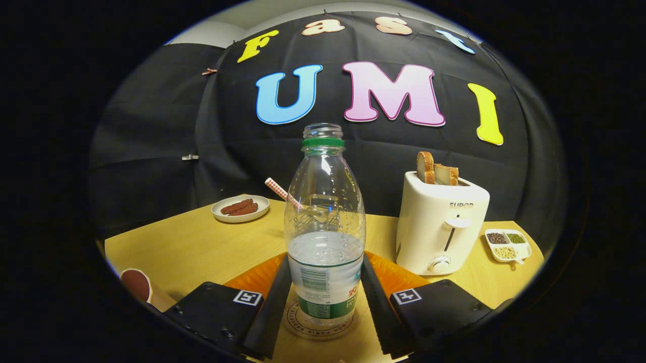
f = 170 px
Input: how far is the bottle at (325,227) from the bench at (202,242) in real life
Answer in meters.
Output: Roughly 0.369 m.
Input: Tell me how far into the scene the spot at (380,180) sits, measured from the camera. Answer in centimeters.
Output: Roughly 51.4 cm.
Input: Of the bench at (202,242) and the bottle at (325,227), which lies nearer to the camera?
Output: The bottle.
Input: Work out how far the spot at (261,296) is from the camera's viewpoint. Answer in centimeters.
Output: Roughly 6.6 cm.
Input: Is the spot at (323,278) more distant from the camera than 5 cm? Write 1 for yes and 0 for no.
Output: 1
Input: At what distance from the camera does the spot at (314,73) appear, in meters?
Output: Roughly 0.494 m.
